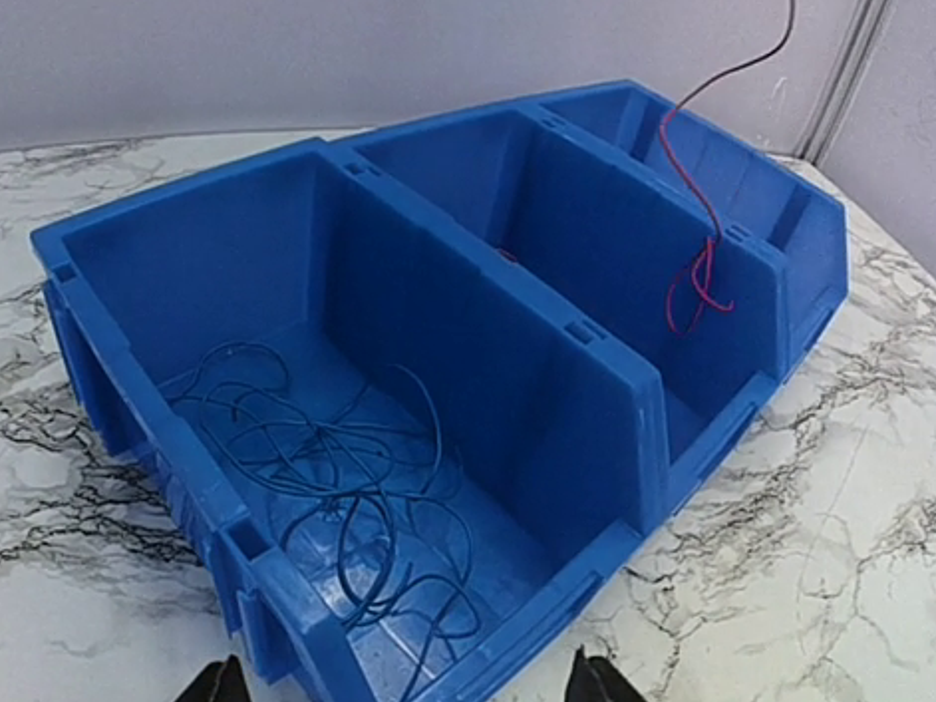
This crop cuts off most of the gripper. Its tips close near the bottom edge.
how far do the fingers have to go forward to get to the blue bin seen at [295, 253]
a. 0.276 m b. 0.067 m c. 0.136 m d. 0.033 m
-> a
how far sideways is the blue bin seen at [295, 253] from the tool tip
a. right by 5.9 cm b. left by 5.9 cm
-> b
